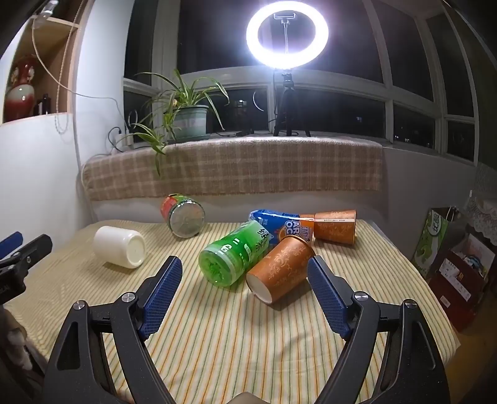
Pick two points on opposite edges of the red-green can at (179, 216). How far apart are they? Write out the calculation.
True span ≈ 8.0 cm
Endpoints: (167, 224), (200, 204)
Span in pixels = √((200 − 167)² + (224 − 204)²) = 39 px
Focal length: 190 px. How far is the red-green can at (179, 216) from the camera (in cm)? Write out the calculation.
Distance = focal length × true span ÷ span in pixels = 190 × 8.0 ÷ 39 = 39.0 cm
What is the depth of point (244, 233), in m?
0.302
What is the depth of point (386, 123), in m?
1.023
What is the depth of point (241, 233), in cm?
30.0
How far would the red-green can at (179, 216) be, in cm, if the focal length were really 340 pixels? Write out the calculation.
Distance = focal length × true span ÷ span in pixels = 340 × 8.0 ÷ 39 = 69.7 cm
